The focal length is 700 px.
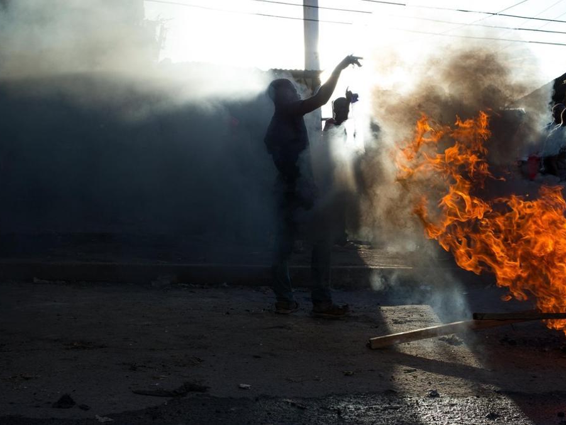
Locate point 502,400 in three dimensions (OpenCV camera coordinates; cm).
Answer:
(106, 90, 336)

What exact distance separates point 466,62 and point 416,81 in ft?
1.47

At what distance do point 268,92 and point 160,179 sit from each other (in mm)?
8329

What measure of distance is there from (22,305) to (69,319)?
724 mm

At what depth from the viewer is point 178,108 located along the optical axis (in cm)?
1339

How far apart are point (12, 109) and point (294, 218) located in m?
9.63

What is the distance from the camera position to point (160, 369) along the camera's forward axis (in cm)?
374

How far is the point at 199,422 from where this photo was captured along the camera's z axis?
295cm

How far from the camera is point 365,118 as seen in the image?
21.2 feet

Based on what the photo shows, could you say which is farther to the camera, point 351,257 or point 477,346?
point 351,257

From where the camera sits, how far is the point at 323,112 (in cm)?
1109

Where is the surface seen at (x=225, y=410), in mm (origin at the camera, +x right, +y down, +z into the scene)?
(-257, 881, 3121)

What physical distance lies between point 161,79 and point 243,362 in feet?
33.6

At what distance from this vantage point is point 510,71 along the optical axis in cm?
596

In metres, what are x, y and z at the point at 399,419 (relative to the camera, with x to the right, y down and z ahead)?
(0.51, 0.91, 3.07)

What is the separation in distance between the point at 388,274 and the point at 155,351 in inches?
149

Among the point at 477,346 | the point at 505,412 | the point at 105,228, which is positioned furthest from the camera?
the point at 105,228

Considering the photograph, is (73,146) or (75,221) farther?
(73,146)

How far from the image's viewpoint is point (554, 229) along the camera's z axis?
4.51 meters

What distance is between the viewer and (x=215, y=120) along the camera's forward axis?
12994 mm

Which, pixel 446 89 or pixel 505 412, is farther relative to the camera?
pixel 446 89

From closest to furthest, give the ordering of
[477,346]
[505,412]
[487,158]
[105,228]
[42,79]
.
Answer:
[505,412]
[477,346]
[487,158]
[105,228]
[42,79]

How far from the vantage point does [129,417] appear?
9.77 ft
